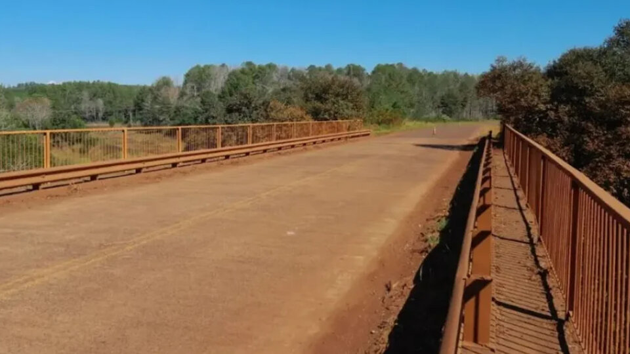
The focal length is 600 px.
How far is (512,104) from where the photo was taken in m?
31.2

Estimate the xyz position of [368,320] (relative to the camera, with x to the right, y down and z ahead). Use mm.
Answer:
(510, 1374, 5680)

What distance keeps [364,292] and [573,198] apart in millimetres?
2418

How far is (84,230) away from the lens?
29.6 ft

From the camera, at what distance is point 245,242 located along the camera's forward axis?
27.7 ft

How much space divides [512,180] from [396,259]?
752 centimetres

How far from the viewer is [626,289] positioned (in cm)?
323

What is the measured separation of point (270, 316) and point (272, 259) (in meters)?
2.02

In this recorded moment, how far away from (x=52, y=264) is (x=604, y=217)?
5940mm

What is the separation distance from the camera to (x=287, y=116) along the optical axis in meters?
42.0

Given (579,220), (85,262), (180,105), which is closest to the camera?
(579,220)

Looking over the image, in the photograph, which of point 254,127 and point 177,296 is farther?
point 254,127

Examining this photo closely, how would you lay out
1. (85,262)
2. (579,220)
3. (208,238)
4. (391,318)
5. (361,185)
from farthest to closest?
1. (361,185)
2. (208,238)
3. (85,262)
4. (391,318)
5. (579,220)

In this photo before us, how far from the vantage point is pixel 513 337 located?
15.0 ft

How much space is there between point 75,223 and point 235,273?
399 centimetres

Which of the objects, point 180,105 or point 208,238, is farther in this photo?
point 180,105

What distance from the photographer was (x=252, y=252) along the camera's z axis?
7.91 m

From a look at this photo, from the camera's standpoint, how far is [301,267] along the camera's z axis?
23.7 feet

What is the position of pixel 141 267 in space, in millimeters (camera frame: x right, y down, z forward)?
(-2035, 1058, 6984)

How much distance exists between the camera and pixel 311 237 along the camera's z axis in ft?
29.1

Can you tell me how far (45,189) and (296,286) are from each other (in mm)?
9115

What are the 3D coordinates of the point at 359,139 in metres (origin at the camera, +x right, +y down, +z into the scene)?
(3.14, -2.63, 42.22)
